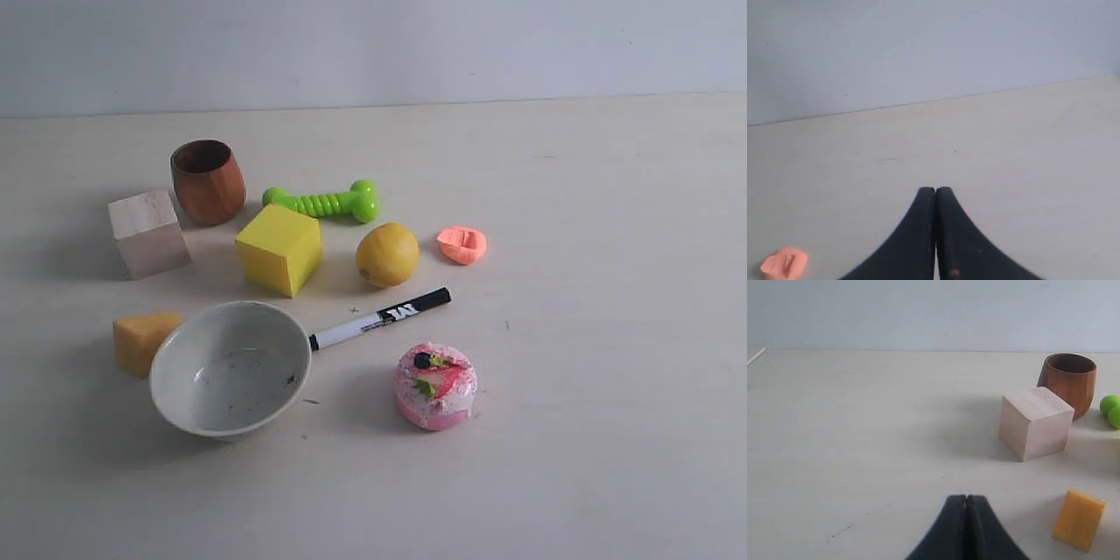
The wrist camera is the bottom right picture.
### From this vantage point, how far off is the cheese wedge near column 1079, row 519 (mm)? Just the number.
300

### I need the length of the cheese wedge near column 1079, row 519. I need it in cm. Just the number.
5

